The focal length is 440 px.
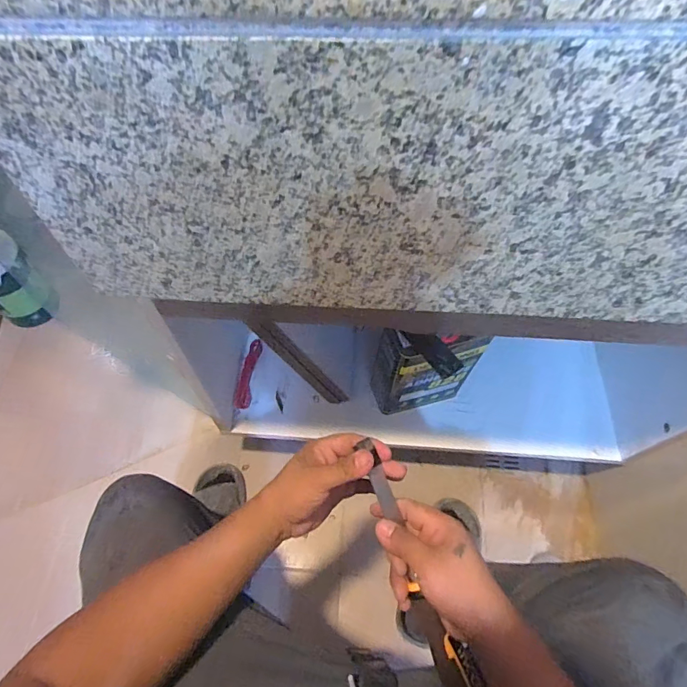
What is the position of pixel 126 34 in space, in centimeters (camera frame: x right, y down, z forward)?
(-11.3, -15.9, 23.2)

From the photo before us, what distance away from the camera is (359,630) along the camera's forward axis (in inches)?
33.09

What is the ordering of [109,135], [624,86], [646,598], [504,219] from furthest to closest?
[646,598] > [504,219] > [109,135] > [624,86]

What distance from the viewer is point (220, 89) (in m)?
0.254

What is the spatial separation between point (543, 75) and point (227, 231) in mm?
225

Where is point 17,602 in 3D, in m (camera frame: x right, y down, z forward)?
(-0.735, 0.583, 0.898)

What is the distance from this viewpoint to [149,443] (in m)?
1.068

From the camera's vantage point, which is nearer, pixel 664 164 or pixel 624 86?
pixel 624 86

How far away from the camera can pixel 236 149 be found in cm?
28.7

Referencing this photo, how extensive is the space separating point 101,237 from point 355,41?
250 mm

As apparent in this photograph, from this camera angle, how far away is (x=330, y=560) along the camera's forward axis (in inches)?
35.63

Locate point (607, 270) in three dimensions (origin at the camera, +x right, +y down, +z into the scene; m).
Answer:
(0.207, -0.056, 0.371)

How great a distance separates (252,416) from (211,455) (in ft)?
0.832

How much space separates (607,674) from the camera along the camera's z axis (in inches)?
16.60

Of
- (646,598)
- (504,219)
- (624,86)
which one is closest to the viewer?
(624,86)

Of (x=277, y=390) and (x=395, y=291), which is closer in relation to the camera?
(x=395, y=291)

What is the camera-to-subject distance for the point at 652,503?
79.7 centimetres

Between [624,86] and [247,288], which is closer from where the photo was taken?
[624,86]

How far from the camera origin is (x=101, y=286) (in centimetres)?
41.6

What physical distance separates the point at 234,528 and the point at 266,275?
243 mm

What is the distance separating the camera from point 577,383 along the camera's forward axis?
924 mm

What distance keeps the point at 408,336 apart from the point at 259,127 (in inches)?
18.07

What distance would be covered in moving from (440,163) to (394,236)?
68 millimetres
